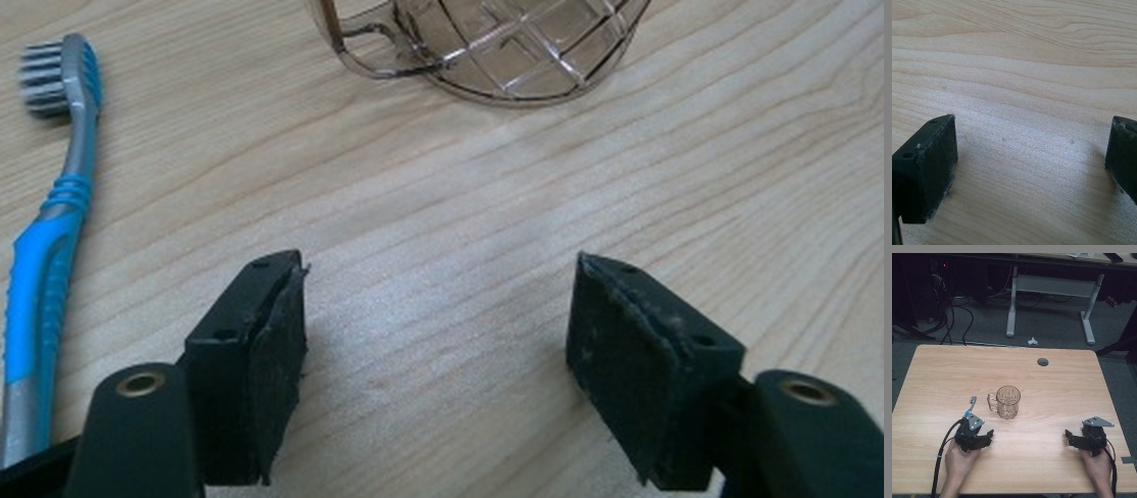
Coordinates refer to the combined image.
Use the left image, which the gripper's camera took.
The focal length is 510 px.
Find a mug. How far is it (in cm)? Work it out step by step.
Position in the image: (490, 38)
Edge pixels: (330, 44), (631, 44)
Size in pixels = 631 − 330 = 301 px
Physical size ≈ 8.2 cm
Distance = focal length × physical size ÷ size in pixels = 510 × 8.2 ÷ 301 = 13.9 cm
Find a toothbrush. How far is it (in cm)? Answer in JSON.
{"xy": [49, 241], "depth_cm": 10.9}
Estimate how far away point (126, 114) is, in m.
0.143
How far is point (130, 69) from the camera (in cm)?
15.2
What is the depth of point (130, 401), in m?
0.060
